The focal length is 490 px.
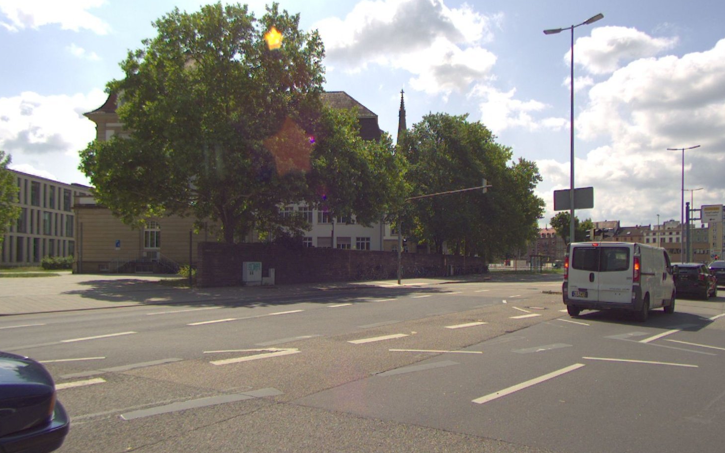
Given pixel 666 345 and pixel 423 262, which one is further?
pixel 423 262

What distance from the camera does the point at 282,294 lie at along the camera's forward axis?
2078 cm

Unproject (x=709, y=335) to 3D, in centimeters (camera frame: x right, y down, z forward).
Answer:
(680, 206, 983)

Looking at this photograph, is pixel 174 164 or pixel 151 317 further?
pixel 174 164

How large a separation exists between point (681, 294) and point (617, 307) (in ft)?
39.6

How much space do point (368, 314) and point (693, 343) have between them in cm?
666

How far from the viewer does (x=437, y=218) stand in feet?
159

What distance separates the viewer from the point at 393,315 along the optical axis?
1199cm

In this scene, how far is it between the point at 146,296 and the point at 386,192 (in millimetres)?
16460

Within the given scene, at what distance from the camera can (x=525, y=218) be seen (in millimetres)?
60527

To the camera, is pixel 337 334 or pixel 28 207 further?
pixel 28 207

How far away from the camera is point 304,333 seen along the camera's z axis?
906 cm

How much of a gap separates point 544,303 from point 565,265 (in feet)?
10.7

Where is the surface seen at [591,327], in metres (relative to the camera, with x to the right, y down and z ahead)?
(4.87, 2.07, 10.54)

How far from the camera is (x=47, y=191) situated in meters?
70.1

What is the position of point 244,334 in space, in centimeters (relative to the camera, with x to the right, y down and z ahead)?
(-228, 199, 916)

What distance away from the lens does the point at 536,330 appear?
1004cm

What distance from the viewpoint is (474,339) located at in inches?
345

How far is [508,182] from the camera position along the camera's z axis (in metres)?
59.5

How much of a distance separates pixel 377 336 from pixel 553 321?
15.7ft

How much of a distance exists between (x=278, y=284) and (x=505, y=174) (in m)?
39.6

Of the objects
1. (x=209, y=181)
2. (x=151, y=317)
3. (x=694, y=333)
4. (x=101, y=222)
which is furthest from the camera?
(x=101, y=222)

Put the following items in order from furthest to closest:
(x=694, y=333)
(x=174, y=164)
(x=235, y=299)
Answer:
(x=174, y=164), (x=235, y=299), (x=694, y=333)
